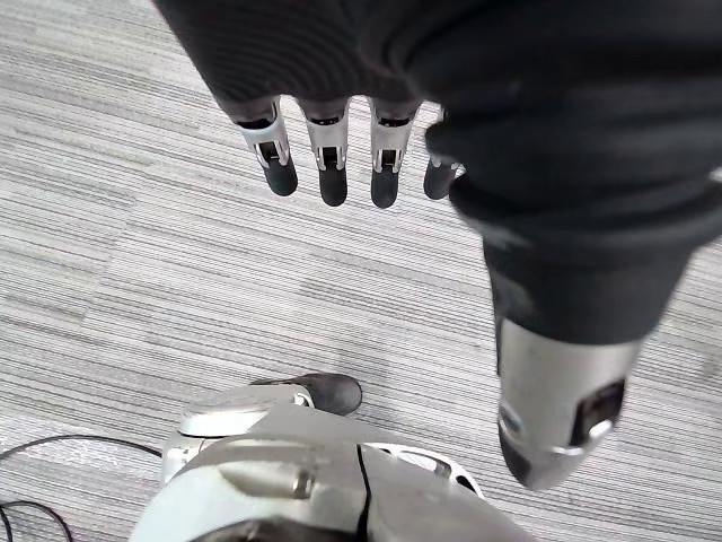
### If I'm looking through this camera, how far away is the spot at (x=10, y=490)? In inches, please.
Approximately 18.8 in

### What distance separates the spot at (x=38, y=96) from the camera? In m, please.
Approximately 0.597 m

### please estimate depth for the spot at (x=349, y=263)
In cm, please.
Approximately 60.3 cm

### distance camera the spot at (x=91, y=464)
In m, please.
Approximately 0.499 m

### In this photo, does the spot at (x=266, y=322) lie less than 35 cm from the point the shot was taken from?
No

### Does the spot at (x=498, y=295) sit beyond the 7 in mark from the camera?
No

